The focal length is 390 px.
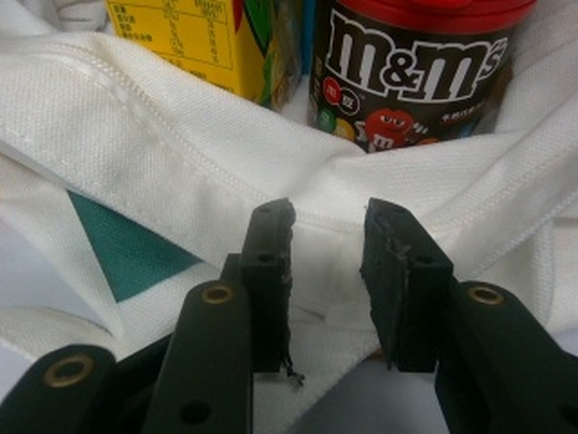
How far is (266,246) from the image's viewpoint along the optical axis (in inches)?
2.98

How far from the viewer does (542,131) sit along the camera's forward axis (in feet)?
0.324

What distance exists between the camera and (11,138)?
3.48 inches

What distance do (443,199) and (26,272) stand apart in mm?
129

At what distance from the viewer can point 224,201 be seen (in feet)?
0.373

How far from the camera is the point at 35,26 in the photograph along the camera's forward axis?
0.137m

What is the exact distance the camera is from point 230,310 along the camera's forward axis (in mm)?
64

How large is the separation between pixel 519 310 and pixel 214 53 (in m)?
0.097

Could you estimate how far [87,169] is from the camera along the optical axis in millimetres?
95

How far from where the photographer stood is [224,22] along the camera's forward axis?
10.3cm

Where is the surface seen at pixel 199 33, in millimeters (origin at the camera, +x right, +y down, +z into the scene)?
(-25, -51, 108)

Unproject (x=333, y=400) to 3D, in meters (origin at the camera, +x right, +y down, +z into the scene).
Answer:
(0.012, 0.049, 0.104)

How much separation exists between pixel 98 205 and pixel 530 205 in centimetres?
10.9

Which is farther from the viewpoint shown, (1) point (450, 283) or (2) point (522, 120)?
(2) point (522, 120)

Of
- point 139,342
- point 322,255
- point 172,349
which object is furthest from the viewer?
point 322,255

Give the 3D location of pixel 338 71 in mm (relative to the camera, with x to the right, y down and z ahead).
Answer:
(15, -44, 120)

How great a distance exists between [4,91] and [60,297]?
0.059m

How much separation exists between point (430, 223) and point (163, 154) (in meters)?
0.077

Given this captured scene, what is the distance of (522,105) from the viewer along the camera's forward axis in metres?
0.117

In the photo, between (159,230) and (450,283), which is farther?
(159,230)

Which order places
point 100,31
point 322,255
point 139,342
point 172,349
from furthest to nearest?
point 100,31 → point 322,255 → point 139,342 → point 172,349
